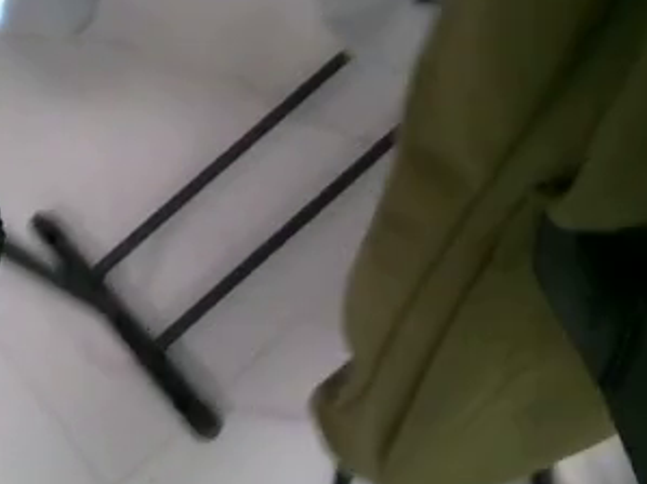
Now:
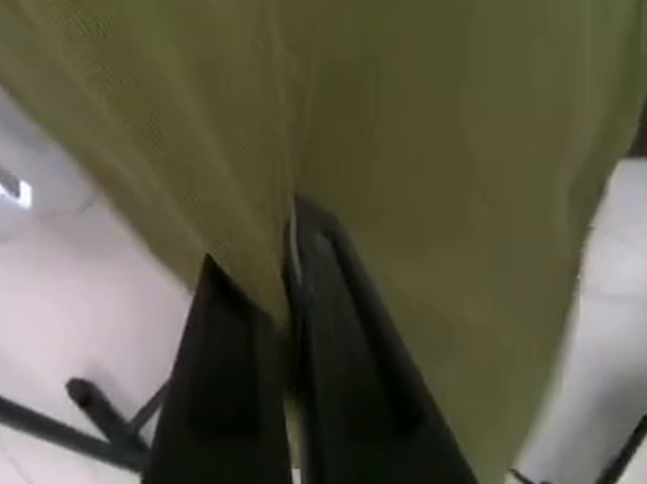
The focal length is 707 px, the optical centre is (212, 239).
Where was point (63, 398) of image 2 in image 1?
[30, 231]
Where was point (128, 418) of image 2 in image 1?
[93, 262]
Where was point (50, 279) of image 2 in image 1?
[20, 110]
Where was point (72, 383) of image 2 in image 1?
[39, 218]
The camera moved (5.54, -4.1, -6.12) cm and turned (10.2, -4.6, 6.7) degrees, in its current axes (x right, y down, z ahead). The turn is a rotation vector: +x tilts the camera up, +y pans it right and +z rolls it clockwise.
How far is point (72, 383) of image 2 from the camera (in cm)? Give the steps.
Match in image 1: (39, 218)
Lens distortion: small
With the camera's turn undone = (39, 218) rotated by (-10.2, 4.6, -6.7) degrees = (102, 361)
Disparity in x = 102 − 72 = 30 px
Pixels from centre = 102 − 212 = -110 px
Depth = (focal length × move right − pixels from centre × move ahead) / disparity = (707 × 5.54 − (-110) × (-6.12)) / 30 = (3916.78 − 673.2) / 30 = 3243.58 / 30 = 108.1 cm
